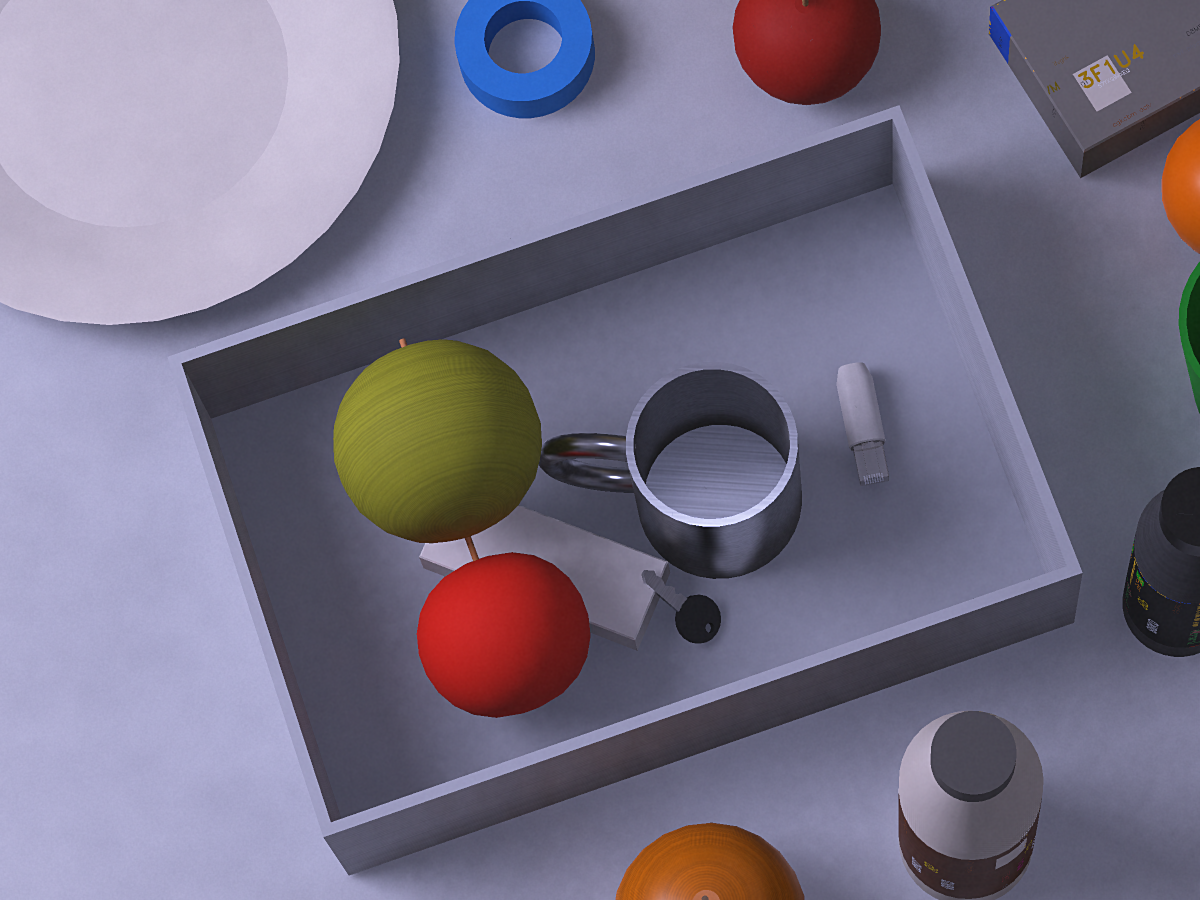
### Does the point at (x=90, y=50) or the bottle @ (x=968, y=806) sit farther from the camera?
point at (x=90, y=50)

### The key @ (x=687, y=610) is how far from the camera in metres?
1.60

### Find the distance between the key @ (x=687, y=610) and the bottle @ (x=968, y=806). Measure in metres.
0.19

### 0.75 m — is the plug @ (x=862, y=422) closer than that to the camera?
no

### Find the distance between the point at (x=219, y=635) and the camera. Measure in metres.
1.62

### I'd like the distance from the camera to the point at (x=552, y=787). Measure in metres.
1.57

### Depth estimate for the point at (x=1187, y=92), please. Measure in metres.
1.63

### Guess how far the point at (x=1, y=160) is from the lens. Measure in metres.
1.69

